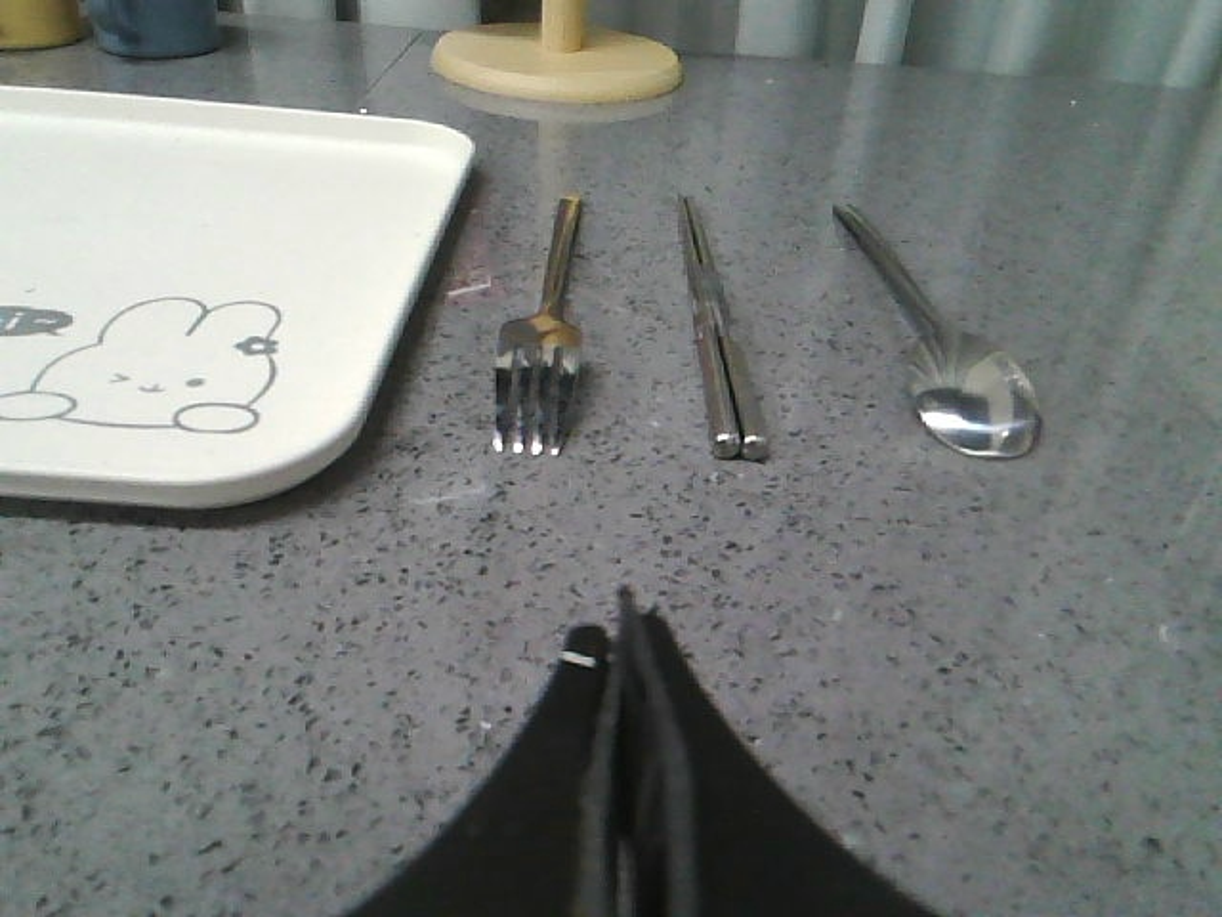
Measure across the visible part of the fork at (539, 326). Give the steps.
True size ≈ 2.0 cm
Opposite edges: (503, 326), (573, 326)
Size in the image = 573 - 503 = 70 px
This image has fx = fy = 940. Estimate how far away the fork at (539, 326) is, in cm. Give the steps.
Depth = focal length · true size / size in the image = 940 · 2.0 / 70 = 26.9 cm
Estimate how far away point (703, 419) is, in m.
0.260
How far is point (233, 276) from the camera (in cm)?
30.8
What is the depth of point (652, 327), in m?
0.303
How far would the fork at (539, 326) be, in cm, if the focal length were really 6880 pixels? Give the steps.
Depth = focal length · true size / size in the image = 6880 · 2.0 / 70 = 196.6 cm
